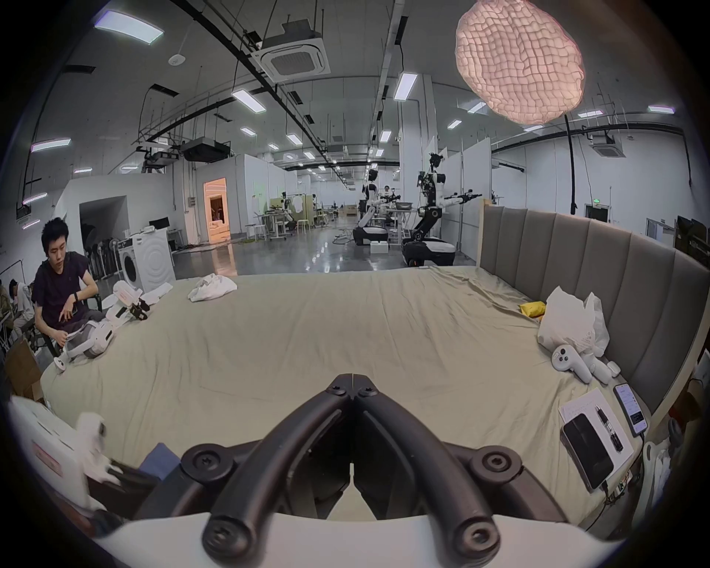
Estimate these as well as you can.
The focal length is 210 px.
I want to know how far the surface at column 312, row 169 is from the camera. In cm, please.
633.2
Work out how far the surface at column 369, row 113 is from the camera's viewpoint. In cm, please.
555.1
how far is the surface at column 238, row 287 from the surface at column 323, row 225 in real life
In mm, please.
6127
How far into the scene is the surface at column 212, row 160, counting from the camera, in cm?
521.2
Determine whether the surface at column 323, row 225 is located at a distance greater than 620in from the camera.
No.
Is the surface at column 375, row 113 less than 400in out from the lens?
Yes.
